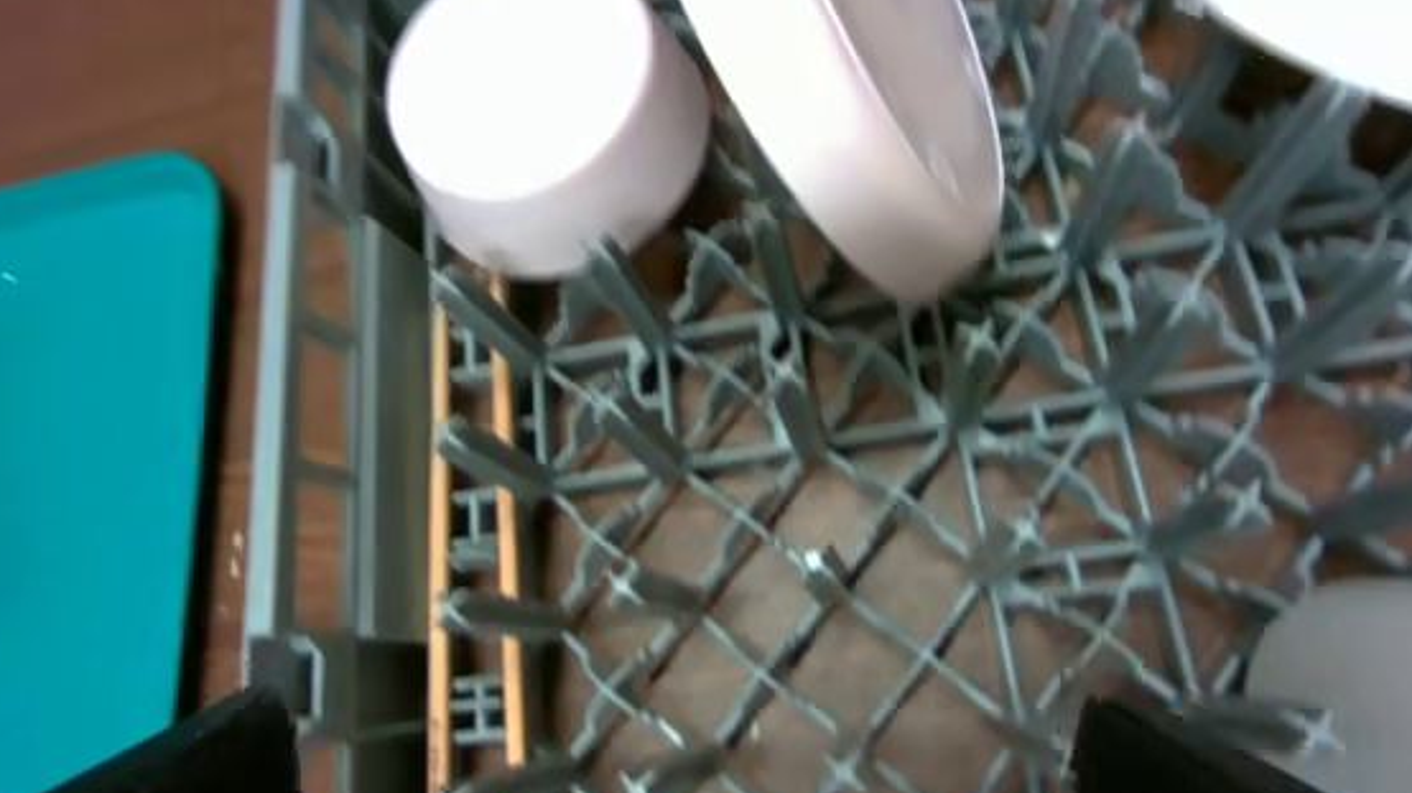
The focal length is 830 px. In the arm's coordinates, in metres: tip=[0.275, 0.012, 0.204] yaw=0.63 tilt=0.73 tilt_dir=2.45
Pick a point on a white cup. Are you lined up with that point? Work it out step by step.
White cup: pixel (1382, 702)
Where the gripper would land, going straight down: (814, 686)
Error right in the picture ≈ 0.131 m
Error up in the picture ≈ 0.000 m
Picture right, in the arm's axes = (cos(yaw), sin(yaw)) = (cos(0.63), sin(0.63)) = (0.808, 0.589)
Picture up, in the arm's axes = (-sin(yaw), cos(yaw)) = (-0.589, 0.808)
Move = error right · picture right + error up · picture up = 0.131 · (0.808, 0.589) + 0.000 · (-0.589, 0.808) = (0.106, 0.077) m
Target = tip + move = (0.275, 0.012) + (0.106, 0.077) = (0.381, 0.089) m
Distance to move = √(0.106² + 0.077²) = 0.131 m
Lined up (within 0.02 m)? 0.131 ≥ 0.02, so no
